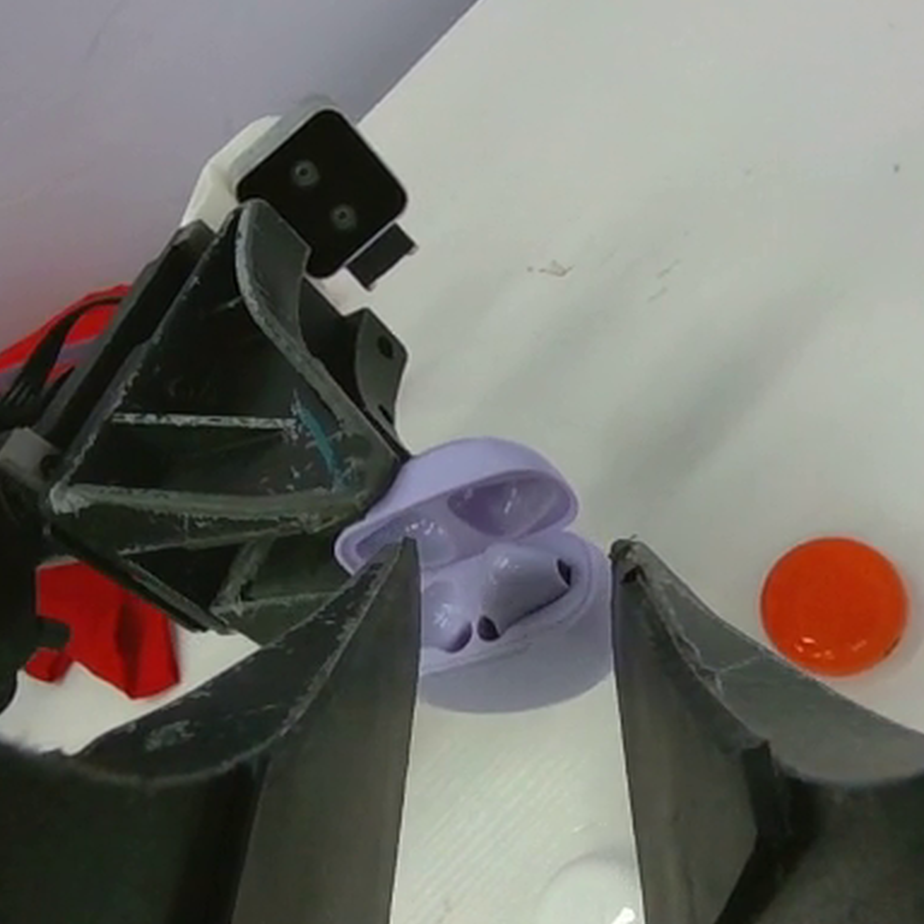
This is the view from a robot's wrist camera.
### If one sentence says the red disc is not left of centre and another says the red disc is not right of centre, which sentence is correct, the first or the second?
the first

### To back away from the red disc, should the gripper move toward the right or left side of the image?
left

